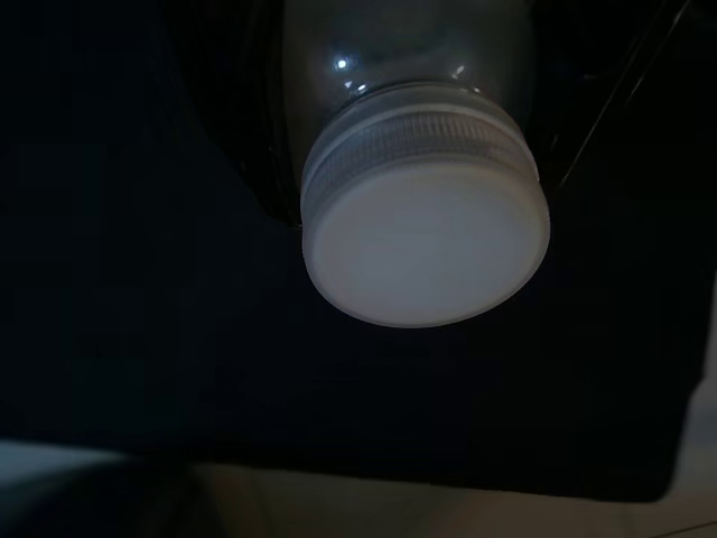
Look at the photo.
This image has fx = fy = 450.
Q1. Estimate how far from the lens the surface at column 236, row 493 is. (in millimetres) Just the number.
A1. 765

